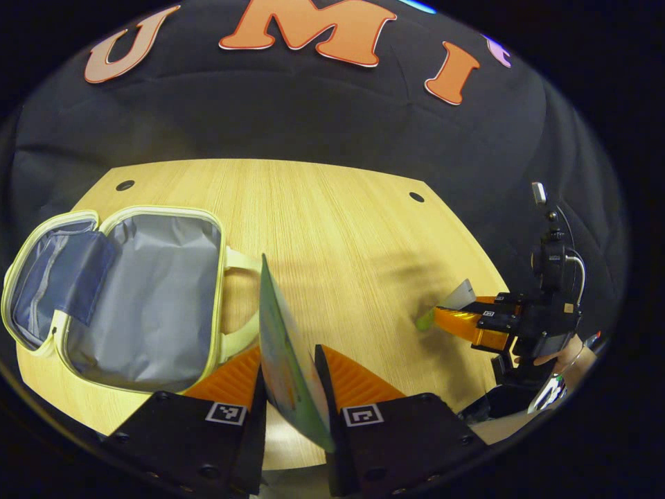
depth of the spot at pixel (186, 324)
No need to be exact. Tell me briefly.
Looks like 23 cm.
Which is nearer to us in this shot, the spot at pixel (287, 382) or the spot at pixel (331, 369)? Tell me briefly.
Should be the spot at pixel (287, 382).
I'd like to know the distance between the spot at pixel (167, 287) and the spot at pixel (446, 375). No need to be exact. Tell me briefly.
It's about 48 cm.
How much farther from the camera is the spot at pixel (446, 375) than the spot at pixel (325, 360)? No need to be exact. Tell me briefly.
That's about 17 cm.
Quick sanity check: the spot at pixel (137, 348) more than 40 cm out from the camera? Return a boolean.
False
How far is the spot at pixel (331, 369) located from the spot at pixel (287, 382)? No need to be exact. Tell me briefly.
Straight line: 3 cm.
Along the viewing direction, how far away is the spot at pixel (167, 287)? No need to be exact. Tell me briefly.
Maybe 25 cm.
